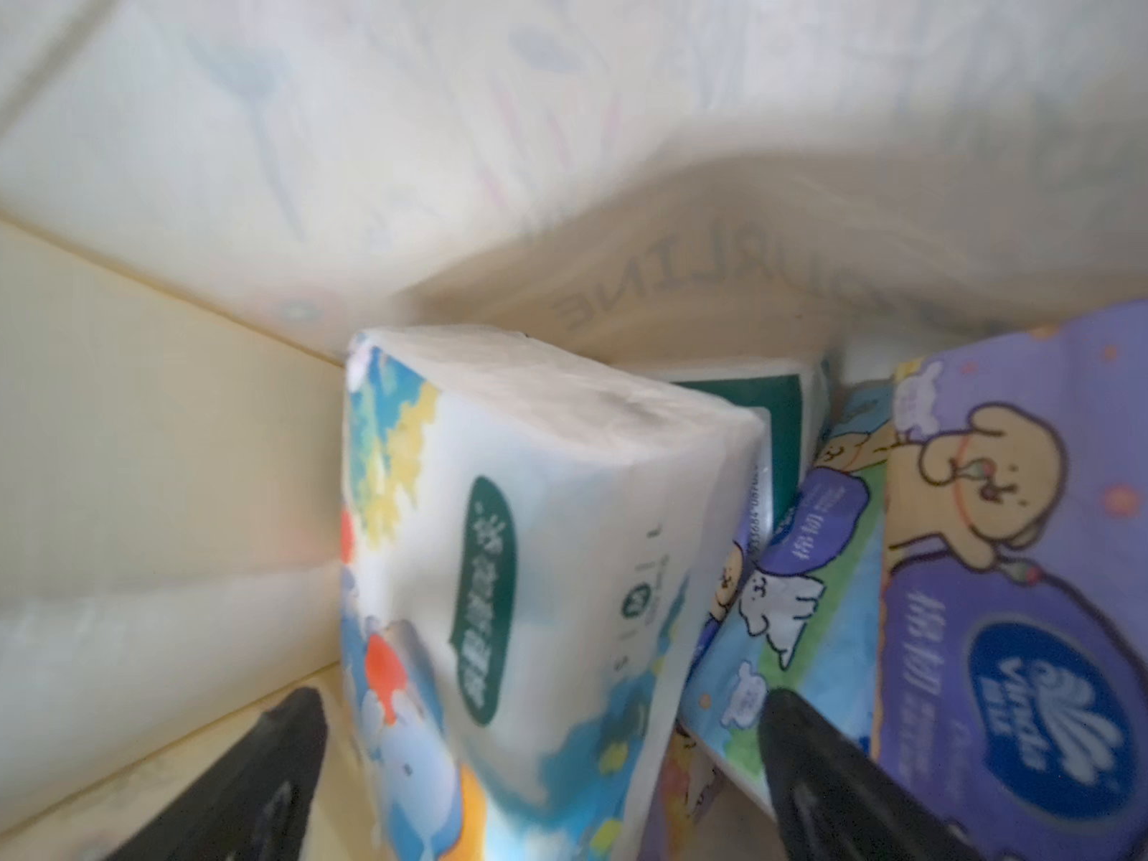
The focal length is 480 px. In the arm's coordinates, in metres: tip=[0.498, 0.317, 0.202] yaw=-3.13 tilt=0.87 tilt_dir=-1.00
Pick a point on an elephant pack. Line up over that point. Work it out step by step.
Elephant pack: at (520, 567)
Going straight down, the gripper lands at: (541, 709)
Gap right in the image ≈ 0.010 m (measured parallel to the ground, though from here the point appears left of the landing spot)
Gap up in the image ≈ 0.025 m
Image right, in the arm's axes = (cos(yaw), sin(yaw)) = (cos(-3.13), sin(-3.13)) = (-1.000, -0.012)
Image up, in the arm's axes = (-sin(yaw), cos(yaw)) = (0.012, -1.000)
Move = gap right · image right + gap up · image up = 0.010 · (-1.000, -0.012) + 0.025 · (0.012, -1.000) = (-0.010, -0.025) m
Target = tip + move = (0.498, 0.317) + (-0.010, -0.025) = (0.488, 0.292) m
Length of the move = √((-0.010)² + (-0.025)²) = 0.027 m
Lined up already (within 0.02 m)? 0.027 ≥ 0.02, so no
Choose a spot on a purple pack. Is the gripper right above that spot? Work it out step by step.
Purple pack: at (1058, 596)
Going straight down, the gripper lands at: (541, 709)
Gap right in the image ≈ 0.083 m
Gap up in the image ≈ 0.022 m
Image right, in the arm's axes = (cos(yaw), sin(yaw)) = (cos(-3.13), sin(-3.13)) = (-1.000, -0.012)
Image up, in the arm's axes = (-sin(yaw), cos(yaw)) = (0.012, -1.000)
Move = gap right · image right + gap up · image up = 0.083 · (-1.000, -0.012) + 0.022 · (0.012, -1.000) = (-0.083, -0.023) m
Target = tip + move = (0.498, 0.317) + (-0.083, -0.023) = (0.415, 0.294) m
Length of the move = √((-0.083)² + (-0.023)²) = 0.086 m
Lined up (within 0.02 m)? 0.086 ≥ 0.02, so no
